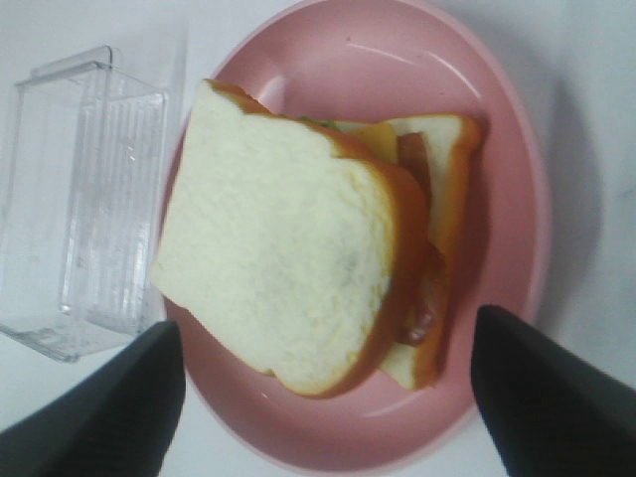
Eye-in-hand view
distance from camera to point (616, 202) ... 17.3 centimeters
estimated 3D distance, the sandwich at (288, 267) to point (616, 202) ... 11.8 centimeters
the sandwich at (288, 267) depth value ... 19.1 centimeters
distance between point (527, 347) and point (354, 130) ... 13.0 centimeters
viewer distance to point (262, 321) ... 19.8 centimeters
